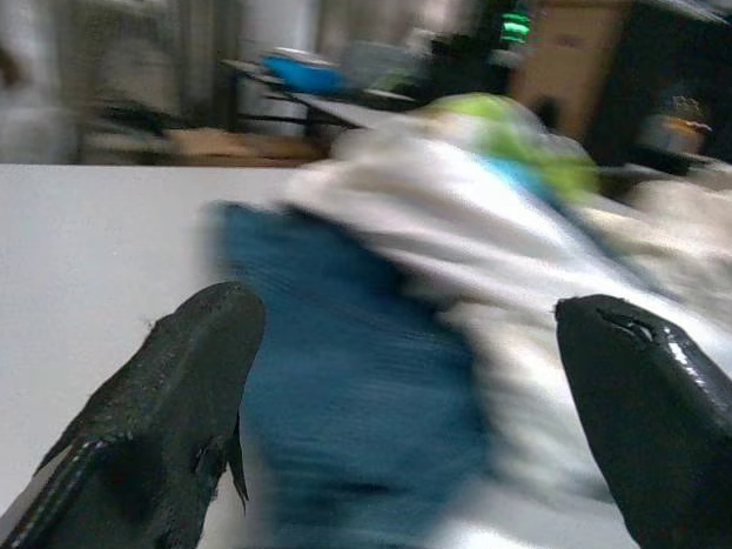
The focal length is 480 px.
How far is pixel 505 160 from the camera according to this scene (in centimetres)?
40.0

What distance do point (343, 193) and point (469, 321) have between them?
16.3 centimetres

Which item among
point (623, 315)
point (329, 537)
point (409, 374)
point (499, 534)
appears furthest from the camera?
point (409, 374)

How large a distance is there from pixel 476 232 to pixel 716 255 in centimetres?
20.8

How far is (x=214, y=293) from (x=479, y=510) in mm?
187

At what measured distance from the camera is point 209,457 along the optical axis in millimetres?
76

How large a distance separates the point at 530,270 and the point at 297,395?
0.146 meters

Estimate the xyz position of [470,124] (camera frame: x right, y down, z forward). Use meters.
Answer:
(0.074, -0.105, 0.338)

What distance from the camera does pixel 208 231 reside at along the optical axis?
457 millimetres

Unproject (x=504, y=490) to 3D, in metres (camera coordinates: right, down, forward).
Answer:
(0.067, 0.105, 0.232)

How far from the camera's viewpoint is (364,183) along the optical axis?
0.373 m

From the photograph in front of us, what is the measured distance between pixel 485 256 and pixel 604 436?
0.208 m

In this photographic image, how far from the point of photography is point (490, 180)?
1.006ft

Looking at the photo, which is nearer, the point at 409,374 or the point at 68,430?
the point at 68,430

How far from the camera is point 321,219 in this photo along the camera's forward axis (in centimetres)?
42.4

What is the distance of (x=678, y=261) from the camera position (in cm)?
36.8

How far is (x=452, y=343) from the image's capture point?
29.6cm

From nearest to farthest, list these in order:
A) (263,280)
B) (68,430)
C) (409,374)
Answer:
1. (68,430)
2. (409,374)
3. (263,280)

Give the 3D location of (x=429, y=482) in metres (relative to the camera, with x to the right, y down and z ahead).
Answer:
(0.028, 0.092, 0.211)

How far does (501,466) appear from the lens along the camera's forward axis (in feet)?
0.774

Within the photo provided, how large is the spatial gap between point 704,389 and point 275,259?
33.4cm

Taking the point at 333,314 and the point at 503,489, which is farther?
the point at 333,314

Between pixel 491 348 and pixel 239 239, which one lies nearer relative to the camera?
pixel 491 348
